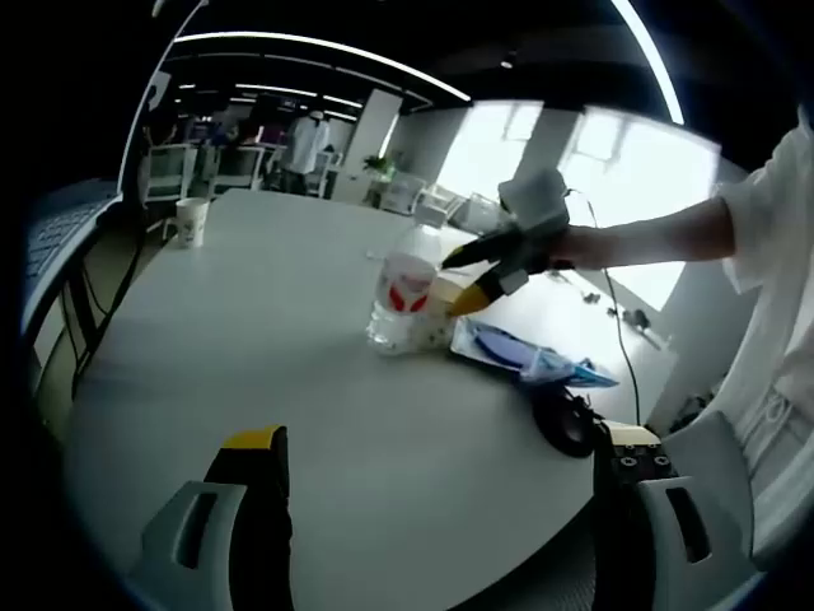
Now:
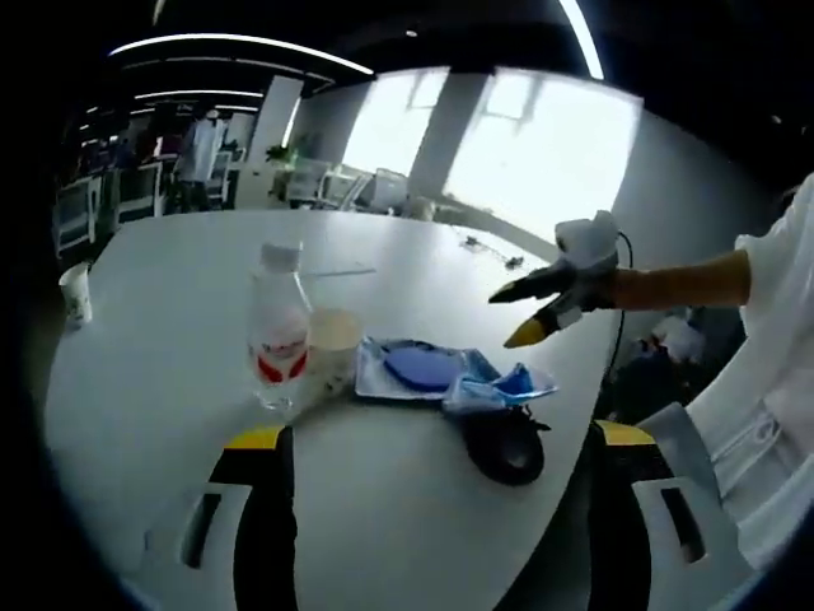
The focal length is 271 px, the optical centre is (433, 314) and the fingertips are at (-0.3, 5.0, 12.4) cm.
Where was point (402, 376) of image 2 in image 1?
[489, 349]
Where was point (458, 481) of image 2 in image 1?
[522, 441]
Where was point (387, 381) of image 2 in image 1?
[476, 350]
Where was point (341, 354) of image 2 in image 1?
[450, 309]
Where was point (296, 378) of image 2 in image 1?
[415, 314]
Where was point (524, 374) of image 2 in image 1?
[590, 366]
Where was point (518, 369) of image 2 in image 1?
[585, 362]
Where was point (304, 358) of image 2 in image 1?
[424, 299]
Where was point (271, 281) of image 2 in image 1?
[414, 230]
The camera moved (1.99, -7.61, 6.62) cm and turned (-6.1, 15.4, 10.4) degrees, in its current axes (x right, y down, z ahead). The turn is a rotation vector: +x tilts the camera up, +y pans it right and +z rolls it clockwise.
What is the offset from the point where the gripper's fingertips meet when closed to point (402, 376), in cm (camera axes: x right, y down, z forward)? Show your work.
Match in image 1: (489, 349)
Lens distortion: small
Corrected for the turn = (489, 349) rotated by (6.1, -15.4, -10.4) degrees = (418, 316)
Parallax in y = 316 − 376 = -60 px
Pixels from centre = 316 − 314 = 2 px
Depth = (focal length × move down − pixels from centre × move ahead) / parallax = (271 × (-7.61) − 2 × 6.62) / (-60) = (-2062.31 − 13.24) / (-60) = -2075.55 / (-60) = 34.6 cm
Right of the camera = (x − centre x) × depth / focal length = (402 − 433) × 34.6 / 271 = -4.0 cm
Down from the camera = (y − centre y) × depth / focal length = (376 − 314) × 34.6 / 271 = 7.9 cm
Offset = (right, down, depth) − fingertips = (-4.0, 7.9, 34.6) − (-0.3, 5.0, 12.4) = (-3.7, 2.9, 22.2) cm
Is that point where the fingertips would close? no
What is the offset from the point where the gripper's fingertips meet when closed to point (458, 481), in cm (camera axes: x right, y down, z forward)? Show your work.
Match in image 1: (522, 441)
Lens distortion: too large to triangulate
Depth by eye ≈ 24.2 cm
Right of the camera ≈ 2.6 cm
Down from the camera ≈ 17.4 cm
Offset = (right, down, depth) − fingertips = (2.6, 17.4, 24.2) − (-0.3, 5.0, 12.4) = (2.9, 12.4, 11.8) cm
Is that point where the fingertips would close? no
